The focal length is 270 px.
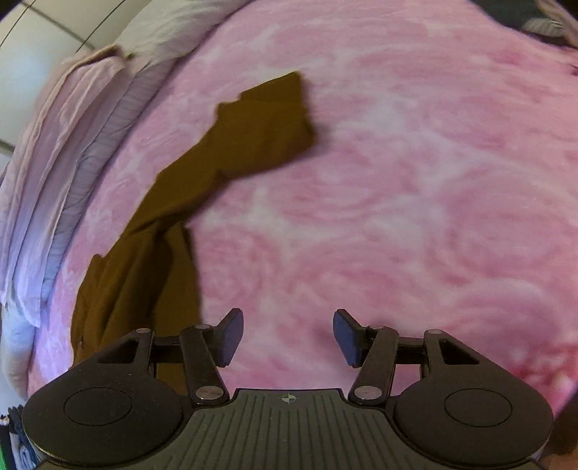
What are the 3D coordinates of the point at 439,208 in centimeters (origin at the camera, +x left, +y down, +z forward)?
(-11.9, -3.2, 19.3)

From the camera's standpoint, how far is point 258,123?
28.0cm

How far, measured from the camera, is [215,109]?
0.333 metres

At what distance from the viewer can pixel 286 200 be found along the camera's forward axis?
262 millimetres

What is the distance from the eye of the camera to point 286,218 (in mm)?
256

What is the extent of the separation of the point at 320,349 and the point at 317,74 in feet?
1.034

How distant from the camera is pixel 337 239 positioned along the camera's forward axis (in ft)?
0.747

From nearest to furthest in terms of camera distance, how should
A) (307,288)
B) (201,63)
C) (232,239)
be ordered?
(307,288)
(232,239)
(201,63)

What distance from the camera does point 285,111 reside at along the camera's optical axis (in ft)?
0.892

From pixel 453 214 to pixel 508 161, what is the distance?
0.261 feet

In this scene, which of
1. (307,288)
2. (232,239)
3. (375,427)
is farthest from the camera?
(232,239)

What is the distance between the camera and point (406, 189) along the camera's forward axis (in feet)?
0.690

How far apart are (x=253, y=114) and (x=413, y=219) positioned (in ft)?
0.705

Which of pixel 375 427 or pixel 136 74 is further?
pixel 136 74

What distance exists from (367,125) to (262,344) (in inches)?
9.24

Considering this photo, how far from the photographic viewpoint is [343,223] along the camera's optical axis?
22.9 cm

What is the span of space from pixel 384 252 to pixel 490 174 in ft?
0.391

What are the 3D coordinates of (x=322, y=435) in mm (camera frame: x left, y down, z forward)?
(-6, 37, 44)

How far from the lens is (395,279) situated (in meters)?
0.197

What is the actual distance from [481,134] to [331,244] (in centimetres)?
18.1

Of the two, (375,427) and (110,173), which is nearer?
(375,427)

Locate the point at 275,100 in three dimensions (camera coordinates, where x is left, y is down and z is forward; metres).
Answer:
(0.020, -0.180, 0.293)

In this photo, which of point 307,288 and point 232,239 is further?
point 232,239
